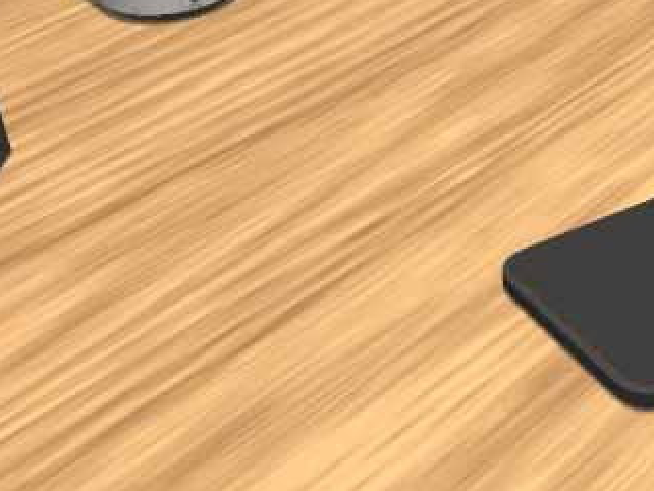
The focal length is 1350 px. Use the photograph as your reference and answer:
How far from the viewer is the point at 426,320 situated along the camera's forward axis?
0.402 m

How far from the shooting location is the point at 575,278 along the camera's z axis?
0.397 m

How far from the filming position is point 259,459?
1.187 ft

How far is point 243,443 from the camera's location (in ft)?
1.207

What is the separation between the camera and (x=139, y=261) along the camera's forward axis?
44.5 centimetres
